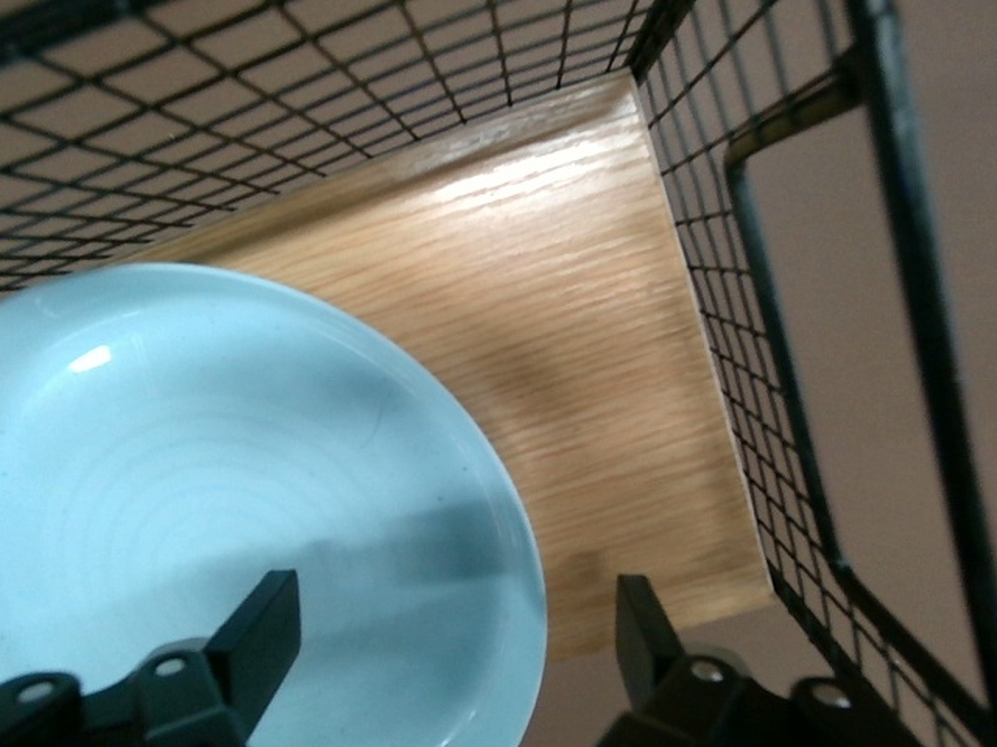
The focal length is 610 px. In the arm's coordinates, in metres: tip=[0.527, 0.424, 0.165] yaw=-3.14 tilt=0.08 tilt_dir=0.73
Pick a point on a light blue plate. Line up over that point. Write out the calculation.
Light blue plate: pixel (209, 428)
Going straight down, the gripper lands at: (465, 582)
Error right in the image ≈ -0.072 m
Error up in the image ≈ 0.044 m
Image right, in the arm's axes = (cos(yaw), sin(yaw)) = (cos(-3.14), sin(-3.14)) = (-1.000, -0.002)
Image up, in the arm's axes = (-sin(yaw), cos(yaw)) = (0.002, -1.000)
Move = error right * image right + error up * image up = -0.072 * (-1.000, -0.002) + 0.044 * (0.002, -1.000) = (0.072, -0.044) m
Goal = tip + move = (0.527, 0.424) + (0.072, -0.044) = (0.599, 0.380) m
Length of the move = sqrt(0.072^2 + (-0.044)^2) = 0.084 m
Already lined up (within 0.02 m)? 0.084 >= 0.02, so no
